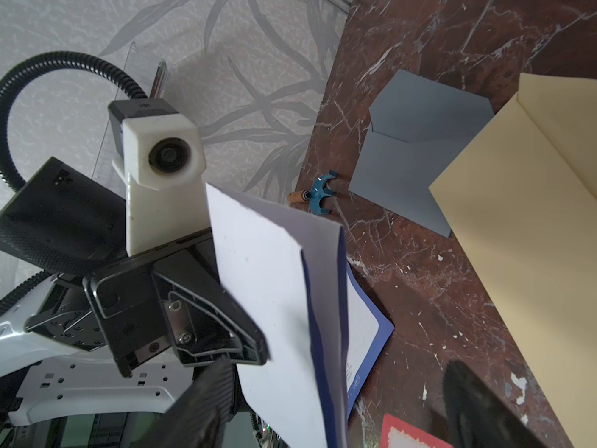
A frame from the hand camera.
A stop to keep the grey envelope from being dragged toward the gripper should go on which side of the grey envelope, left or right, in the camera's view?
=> left
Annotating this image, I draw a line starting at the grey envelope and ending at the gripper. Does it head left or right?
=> left
